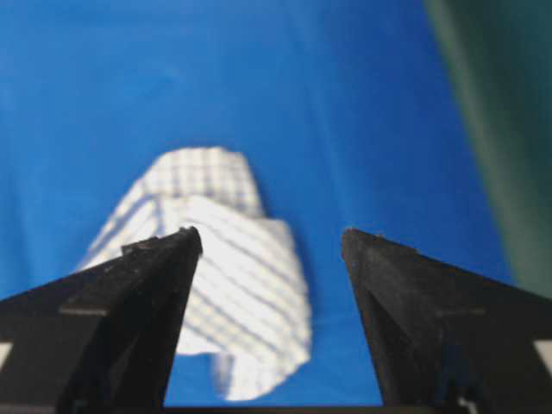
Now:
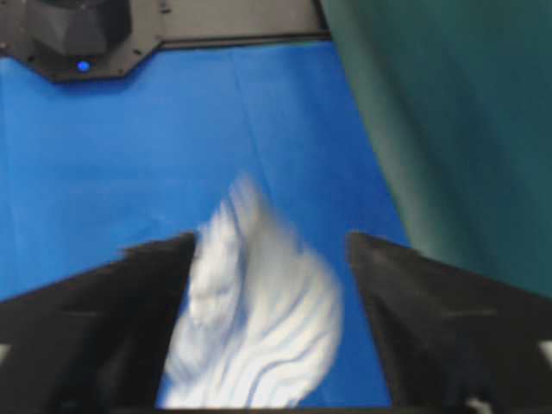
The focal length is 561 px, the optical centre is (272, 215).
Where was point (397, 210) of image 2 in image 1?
[460, 92]
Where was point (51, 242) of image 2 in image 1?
[59, 114]
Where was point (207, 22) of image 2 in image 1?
out of view
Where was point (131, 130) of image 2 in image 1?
out of view
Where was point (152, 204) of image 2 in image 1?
[177, 73]
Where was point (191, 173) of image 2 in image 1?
[223, 36]
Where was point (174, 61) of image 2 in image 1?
out of view
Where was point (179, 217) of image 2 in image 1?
[209, 90]
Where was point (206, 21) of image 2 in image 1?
out of view
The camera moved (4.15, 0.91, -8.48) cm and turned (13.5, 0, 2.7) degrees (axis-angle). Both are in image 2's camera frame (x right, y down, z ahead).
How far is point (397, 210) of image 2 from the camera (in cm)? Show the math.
In image 1: (460, 92)
Lens distortion: small
Corrected for the turn = (460, 92) rotated by (-13.5, 0, -2.7) degrees = (453, 218)
Disparity in x = 453 - 397 = 56 px
Pixels from centre = 453 - 272 = 181 px
Depth = (focal length * move right - pixels from centre * move ahead) / disparity = (561 * 4.15 - 181 * (-8.48)) / 56 = (2328.15 - (-1534.88)) / 56 = 3863.03 / 56 = 69.0 cm
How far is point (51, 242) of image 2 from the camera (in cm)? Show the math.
In image 1: (59, 114)
Lens distortion: small
Corrected for the turn = (59, 114) rotated by (-13.5, 0, -2.7) degrees = (60, 257)
Disparity in y = 257 - 242 = 15 px
Pixels from centre = 257 - 215 = 42 px
Depth = (focal length * move down - pixels from centre * move ahead) / disparity = (561 * 0.91 - 42 * (-8.48)) / 15 = (510.51 - (-356.16)) / 15 = 866.67 / 15 = 57.8 cm
